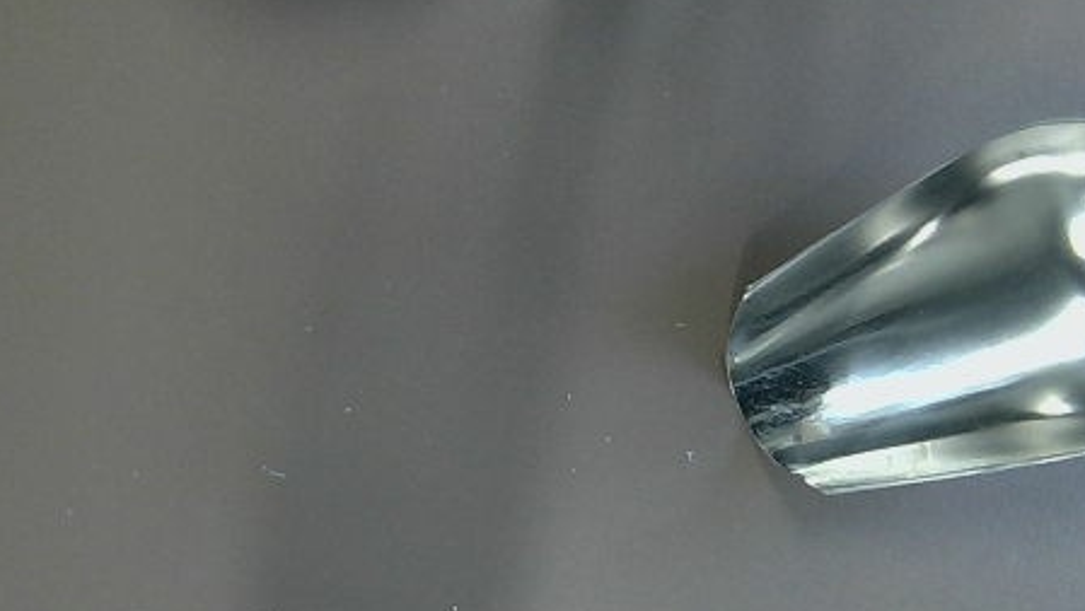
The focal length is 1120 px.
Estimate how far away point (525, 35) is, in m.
0.377
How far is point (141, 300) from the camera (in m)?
0.382
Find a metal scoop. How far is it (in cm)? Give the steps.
Pixel: (1045, 298)
Edges: (988, 146), (1040, 460)
Size in the image = sqrt((1040 - 988)**2 + (460 - 146)**2) = 318 px
Real size ~ 9.4 cm
Depth = focal length * real size / size in the image = 1120 * 9.4 / 318 = 33.1 cm
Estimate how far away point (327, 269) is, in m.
0.378
